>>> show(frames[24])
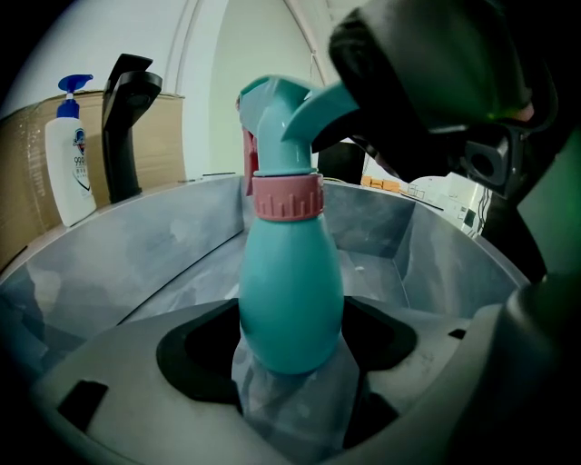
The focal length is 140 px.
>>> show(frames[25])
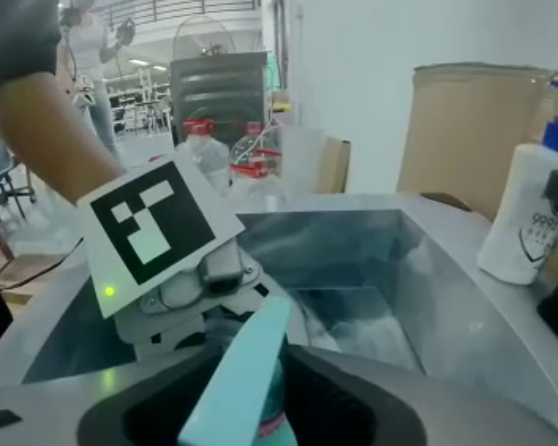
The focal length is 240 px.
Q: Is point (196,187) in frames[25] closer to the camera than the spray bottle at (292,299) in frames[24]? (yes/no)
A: No.
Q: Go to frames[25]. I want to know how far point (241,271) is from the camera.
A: 14.0 centimetres.
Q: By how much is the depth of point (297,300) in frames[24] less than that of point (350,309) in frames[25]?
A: 27.8 centimetres.
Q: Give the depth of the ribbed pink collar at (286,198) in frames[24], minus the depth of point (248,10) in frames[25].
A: -418.9 centimetres.
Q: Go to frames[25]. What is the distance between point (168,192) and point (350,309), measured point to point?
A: 29.9 centimetres.
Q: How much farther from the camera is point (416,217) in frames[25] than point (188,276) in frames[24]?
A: 9.6 centimetres.
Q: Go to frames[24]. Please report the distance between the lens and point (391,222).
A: 21.8 centimetres.
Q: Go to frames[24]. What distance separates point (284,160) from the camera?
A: 4.7 centimetres.
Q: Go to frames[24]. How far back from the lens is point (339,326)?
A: 6.7 centimetres.
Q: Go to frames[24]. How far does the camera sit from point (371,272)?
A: 21.3 centimetres.
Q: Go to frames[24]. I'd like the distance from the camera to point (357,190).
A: 21.6 centimetres.
